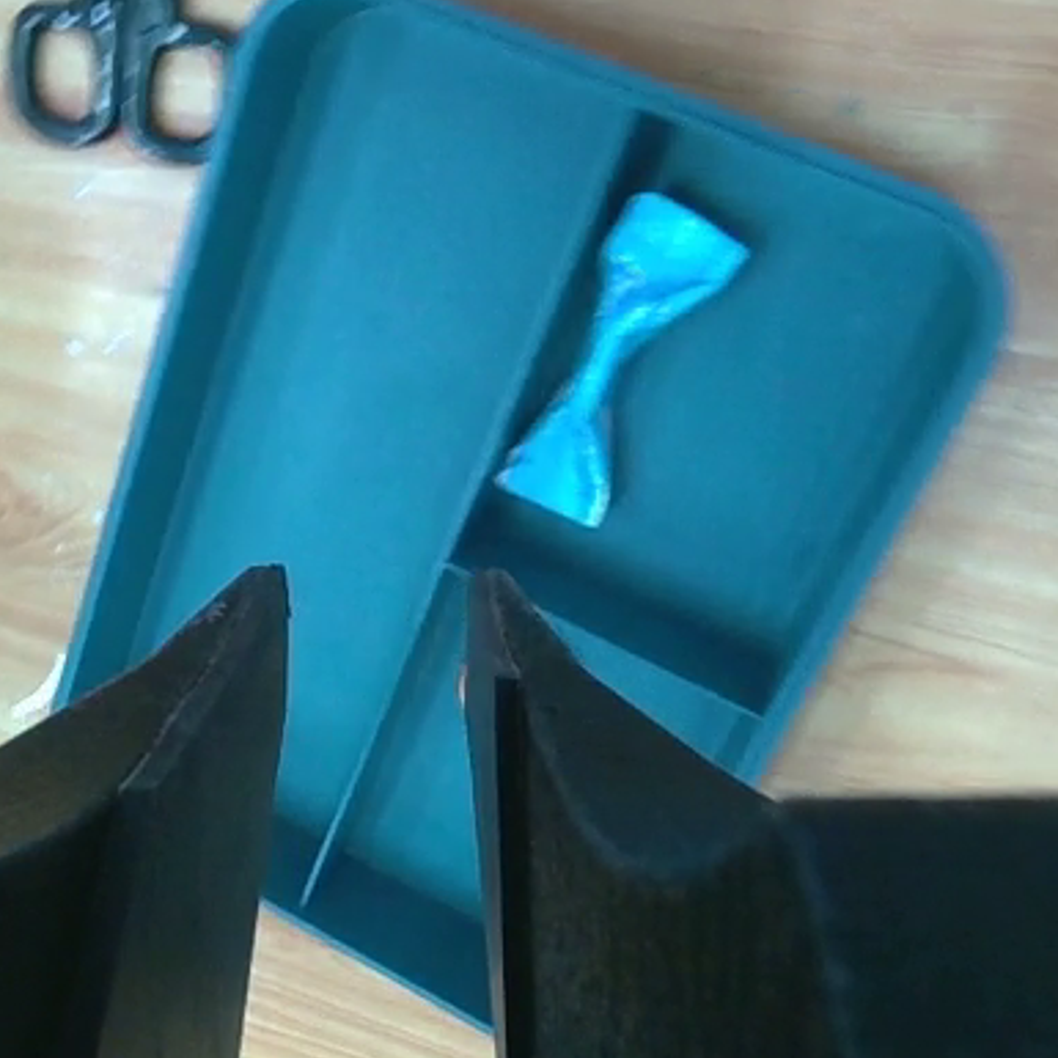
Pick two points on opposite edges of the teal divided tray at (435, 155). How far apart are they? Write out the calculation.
Actual span ≈ 15.5 cm
Edges: (145, 383), (827, 655)
Apparent span = √((827 - 145)² + (655 - 383)²) = 734 px
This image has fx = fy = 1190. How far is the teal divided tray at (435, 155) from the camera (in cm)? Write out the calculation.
Depth = focal length · actual span / apparent span = 1190 · 15.5 / 734 = 25.1 cm
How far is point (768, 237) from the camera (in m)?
0.241
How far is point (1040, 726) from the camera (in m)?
0.251
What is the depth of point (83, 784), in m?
0.080
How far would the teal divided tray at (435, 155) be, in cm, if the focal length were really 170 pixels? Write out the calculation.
Depth = focal length · actual span / apparent span = 170 · 15.5 / 734 = 3.6 cm
